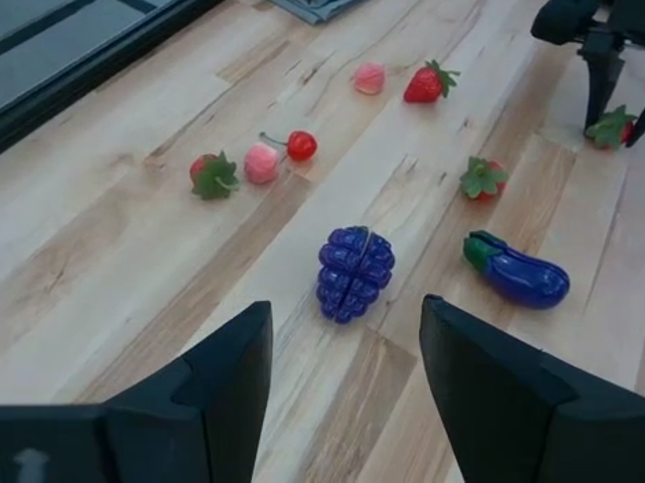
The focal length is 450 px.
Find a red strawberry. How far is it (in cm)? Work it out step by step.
Pixel: (430, 84)
Opposite edges: (412, 77), (446, 94)
Apparent span = sqrt((446 - 412)^2 + (94 - 77)^2) = 38 px
Physical span: about 3.7 cm
Distance from the camera = focal length * physical span / apparent span = 450 * 3.7 / 38 = 43.8 cm
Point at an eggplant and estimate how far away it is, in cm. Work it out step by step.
Pixel: (525, 278)
Opposite edges: (502, 294), (521, 253)
Apparent span = sqrt((521 - 502)^2 + (294 - 253)^2) = 45 px
Physical span: about 3.1 cm
Distance from the camera = focal length * physical span / apparent span = 450 * 3.1 / 45 = 31.0 cm
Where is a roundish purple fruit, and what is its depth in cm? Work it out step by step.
Pixel: (358, 259)
Opposite edges: (323, 312), (375, 234)
Apparent span = sqrt((375 - 323)^2 + (312 - 234)^2) = 94 px
Physical span: about 6.1 cm
Distance from the camera = focal length * physical span / apparent span = 450 * 6.1 / 94 = 29.2 cm
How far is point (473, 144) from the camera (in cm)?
40.5
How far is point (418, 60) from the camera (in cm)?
46.4
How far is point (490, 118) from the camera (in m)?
0.425
